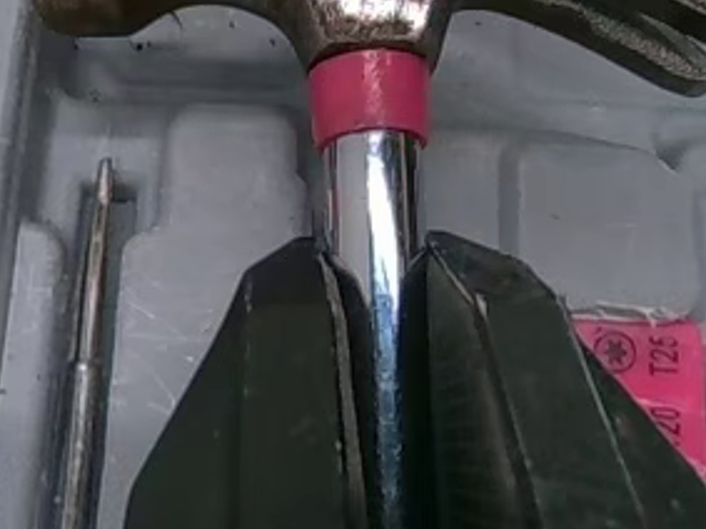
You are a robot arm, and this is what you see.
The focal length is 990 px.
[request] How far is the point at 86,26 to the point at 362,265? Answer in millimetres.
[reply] 41 mm
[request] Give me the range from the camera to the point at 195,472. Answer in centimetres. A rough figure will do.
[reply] 7 cm
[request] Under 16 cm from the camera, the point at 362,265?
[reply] Yes
